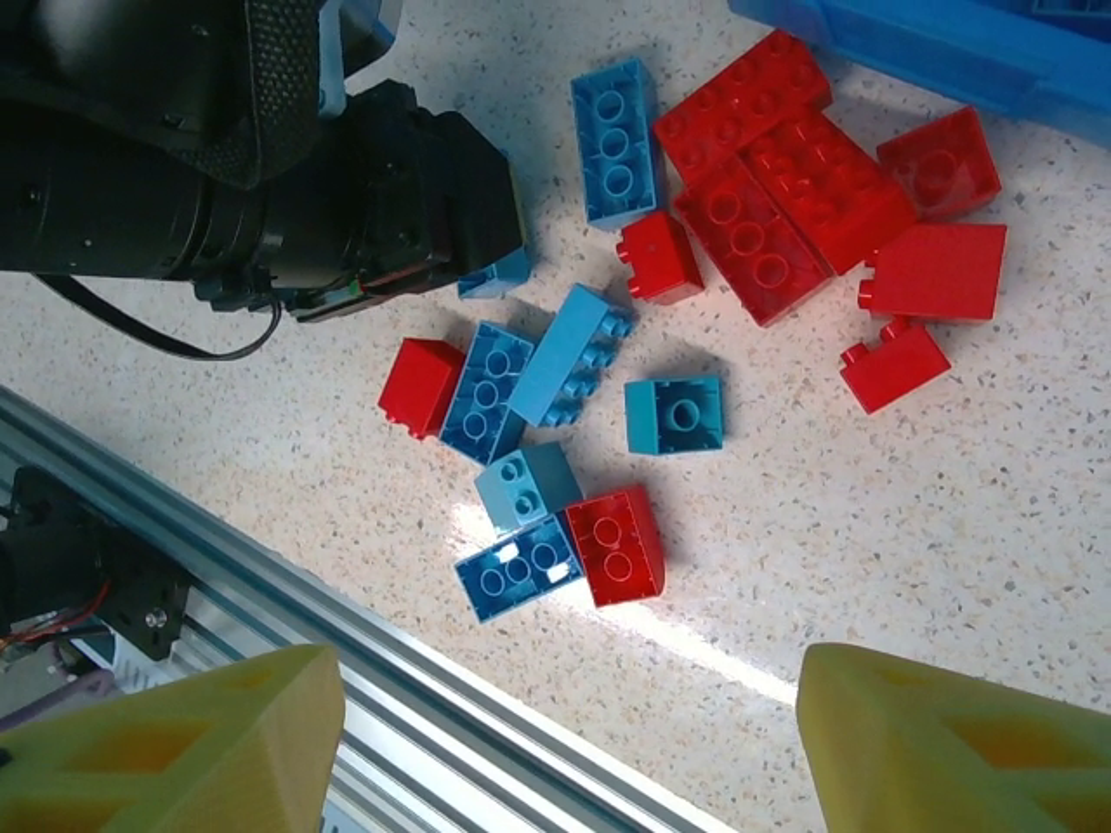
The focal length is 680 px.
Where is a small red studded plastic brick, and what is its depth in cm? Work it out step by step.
Location: (773, 82)
Edge pixels: (720, 73), (758, 136)
Size in the image = √((758 − 720)² + (136 − 73)²) = 74 px
Actual size ≈ 3.0 cm
Distance = focal length × actual size ÷ size in the image = 680 × 3.0 ÷ 74 = 27.6 cm
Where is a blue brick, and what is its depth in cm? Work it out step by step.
Location: (580, 342)
Edge pixels: (534, 423), (606, 301)
Size in the image = √((606 − 534)² + (423 − 301)²) = 142 px
Actual size ≈ 6.2 cm
Distance = focal length × actual size ÷ size in the image = 680 × 6.2 ÷ 142 = 29.7 cm
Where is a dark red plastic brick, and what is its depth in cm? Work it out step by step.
Location: (940, 269)
Edge pixels: (927, 319), (935, 224)
Size in the image = √((935 − 927)² + (319 − 224)²) = 95 px
Actual size ≈ 3.2 cm
Distance = focal length × actual size ÷ size in the image = 680 × 3.2 ÷ 95 = 22.9 cm
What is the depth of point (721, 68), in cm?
28.8
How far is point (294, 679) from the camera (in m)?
0.08
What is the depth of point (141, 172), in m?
0.16
